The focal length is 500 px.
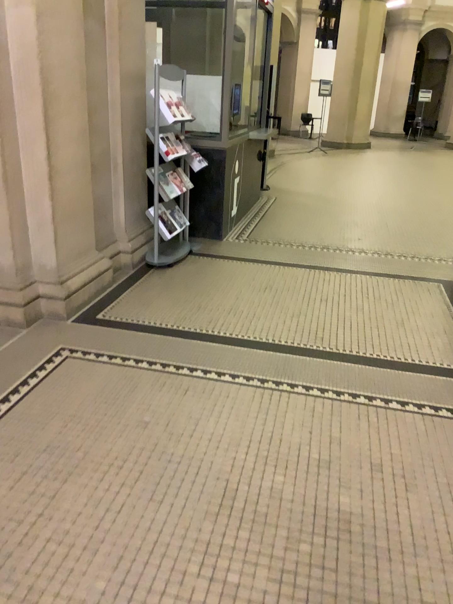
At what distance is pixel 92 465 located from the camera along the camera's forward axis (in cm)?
205

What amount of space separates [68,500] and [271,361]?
1412mm

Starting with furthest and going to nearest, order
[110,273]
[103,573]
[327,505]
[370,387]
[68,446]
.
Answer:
[110,273] > [370,387] > [68,446] > [327,505] > [103,573]

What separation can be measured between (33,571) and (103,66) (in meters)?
3.18

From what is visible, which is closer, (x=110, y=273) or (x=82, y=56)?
(x=82, y=56)

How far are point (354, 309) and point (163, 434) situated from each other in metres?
1.96

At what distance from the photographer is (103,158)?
3.77 meters

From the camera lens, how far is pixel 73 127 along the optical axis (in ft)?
10.6

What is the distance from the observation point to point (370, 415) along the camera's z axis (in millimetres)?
2445

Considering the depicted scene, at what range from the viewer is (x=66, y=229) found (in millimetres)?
3268

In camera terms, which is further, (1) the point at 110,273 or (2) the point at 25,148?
(1) the point at 110,273

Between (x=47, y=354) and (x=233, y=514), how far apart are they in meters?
1.54

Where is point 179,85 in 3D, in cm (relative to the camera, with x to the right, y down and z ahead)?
(-41, -189, 448)

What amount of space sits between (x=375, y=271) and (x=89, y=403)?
9.81ft

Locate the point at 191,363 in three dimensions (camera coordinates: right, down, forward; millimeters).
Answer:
(-197, 389, 2867)

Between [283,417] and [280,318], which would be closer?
[283,417]

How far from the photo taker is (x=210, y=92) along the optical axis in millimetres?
4949

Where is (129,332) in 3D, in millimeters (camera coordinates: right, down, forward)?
(-606, 236, 3166)

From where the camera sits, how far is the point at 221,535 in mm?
1750

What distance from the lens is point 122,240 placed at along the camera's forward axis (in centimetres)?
424

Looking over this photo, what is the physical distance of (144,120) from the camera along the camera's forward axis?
426cm

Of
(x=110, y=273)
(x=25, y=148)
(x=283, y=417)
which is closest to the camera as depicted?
(x=283, y=417)

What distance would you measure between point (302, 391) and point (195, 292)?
1.47 meters
